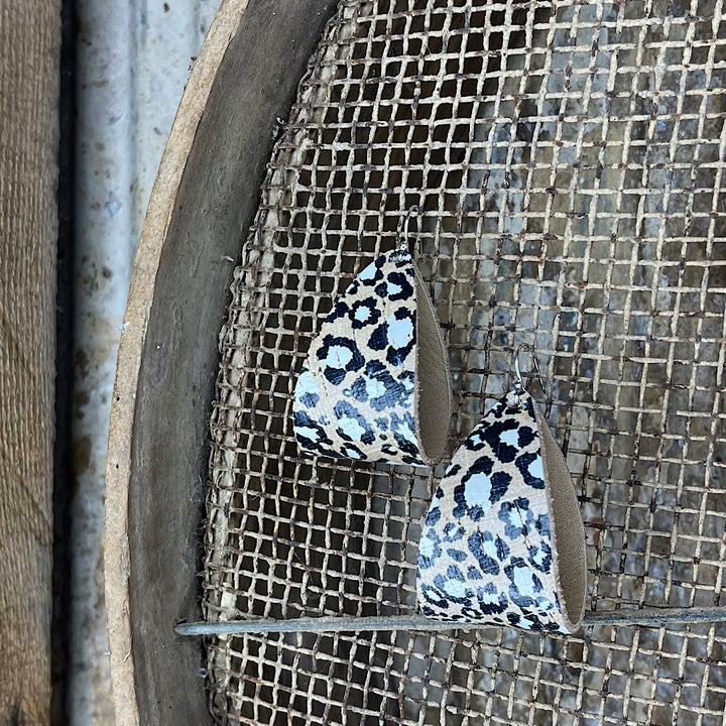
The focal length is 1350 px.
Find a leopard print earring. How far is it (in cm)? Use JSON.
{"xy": [504, 527], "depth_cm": 33.7}
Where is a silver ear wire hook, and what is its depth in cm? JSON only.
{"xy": [518, 370], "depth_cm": 35.9}
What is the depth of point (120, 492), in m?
0.383
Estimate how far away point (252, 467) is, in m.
0.410
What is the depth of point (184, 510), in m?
0.403
